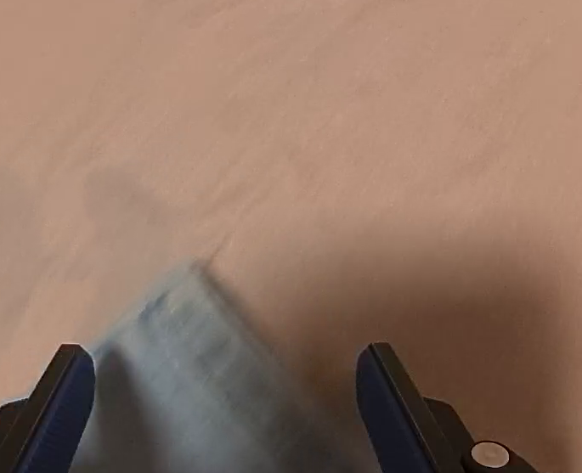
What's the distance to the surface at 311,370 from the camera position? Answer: Estimated at 13.4 cm.
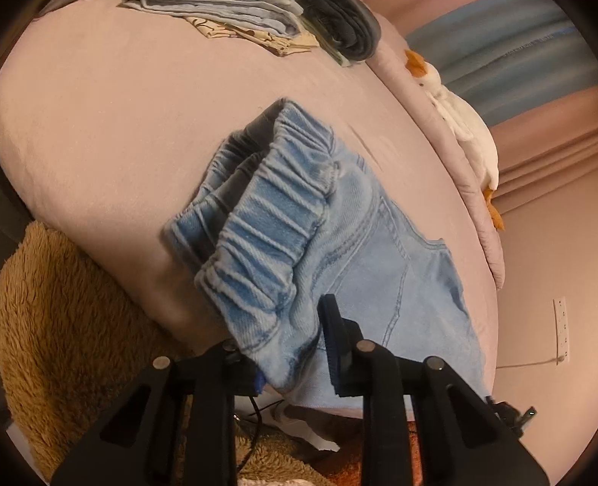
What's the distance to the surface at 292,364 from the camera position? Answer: Estimated at 9.1 cm.
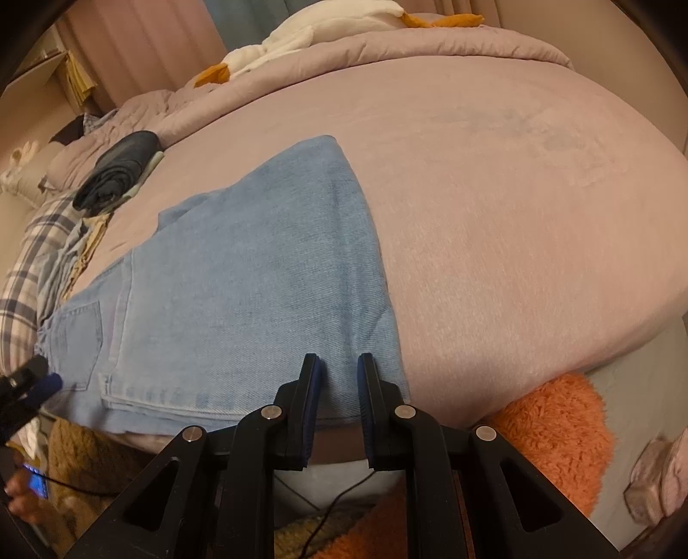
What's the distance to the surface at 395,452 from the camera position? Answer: Estimated at 6.5 cm.
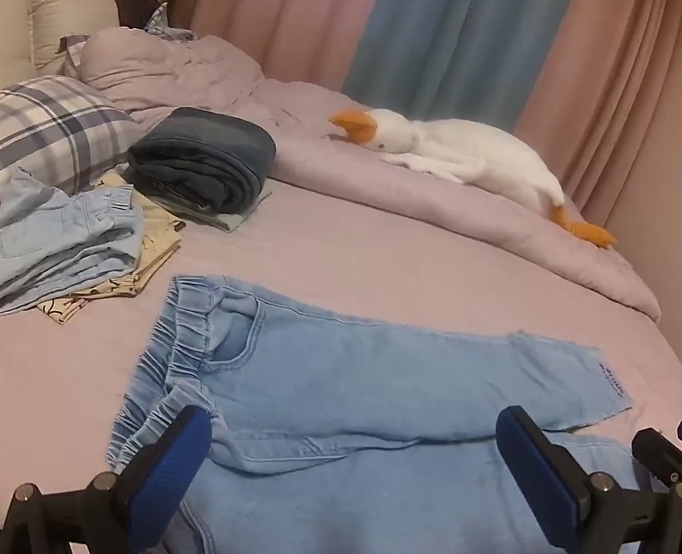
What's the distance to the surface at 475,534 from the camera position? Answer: Estimated at 20.1 cm.
